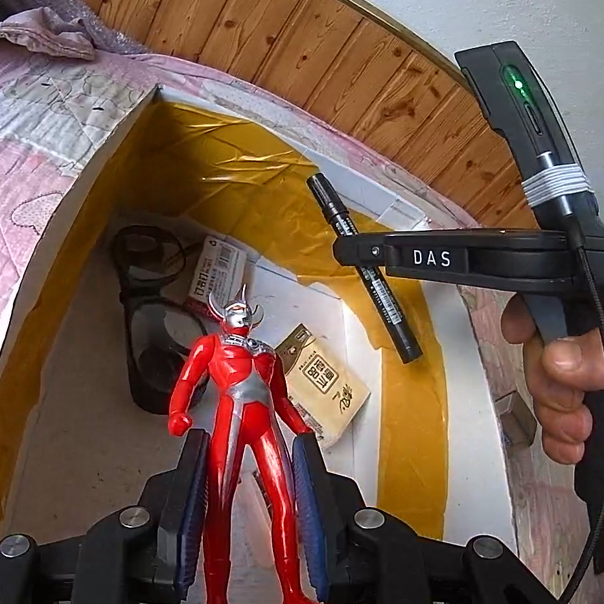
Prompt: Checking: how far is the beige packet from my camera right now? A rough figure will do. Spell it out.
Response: twenty-seven centimetres

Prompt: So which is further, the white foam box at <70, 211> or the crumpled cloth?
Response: the crumpled cloth

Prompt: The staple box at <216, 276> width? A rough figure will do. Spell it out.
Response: four centimetres

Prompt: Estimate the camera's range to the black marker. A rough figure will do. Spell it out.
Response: twenty-two centimetres

